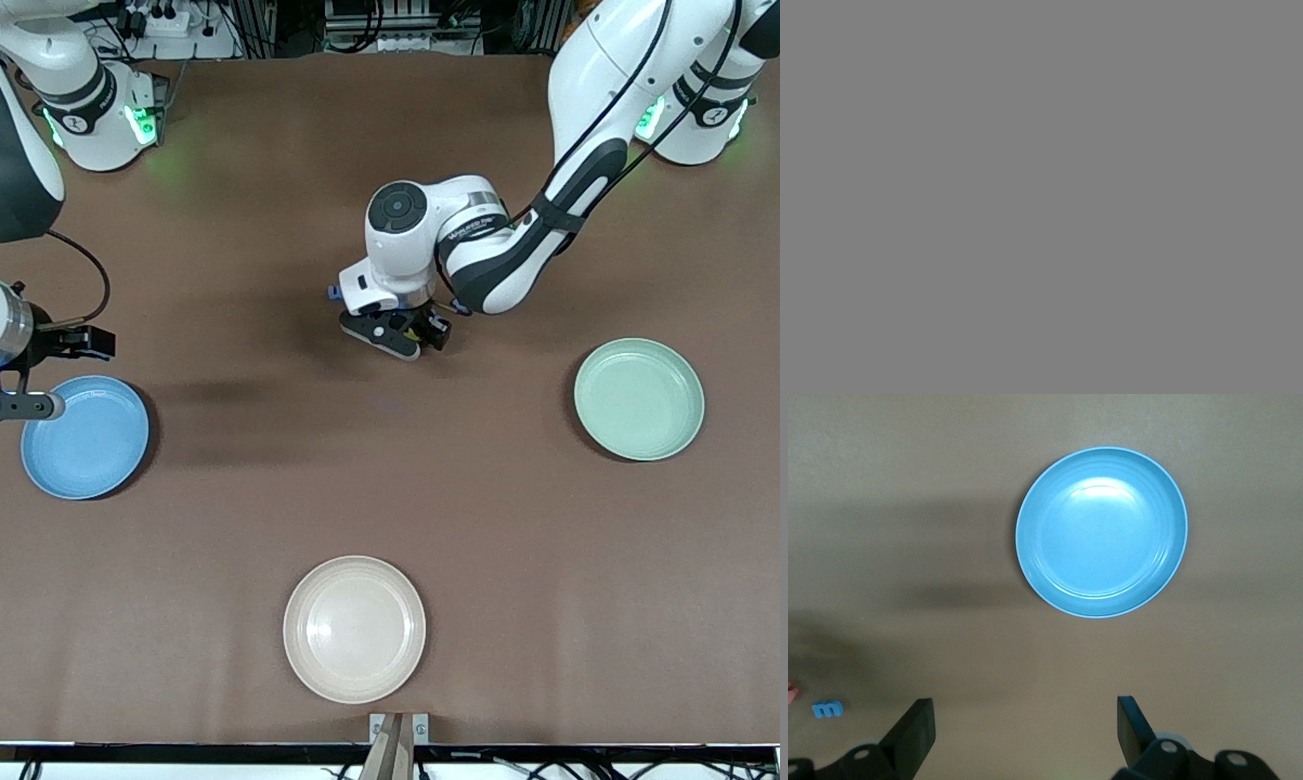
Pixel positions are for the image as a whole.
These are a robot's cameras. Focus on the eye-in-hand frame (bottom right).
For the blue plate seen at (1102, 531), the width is 0.197 meters.
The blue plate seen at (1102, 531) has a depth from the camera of 0.371 meters.
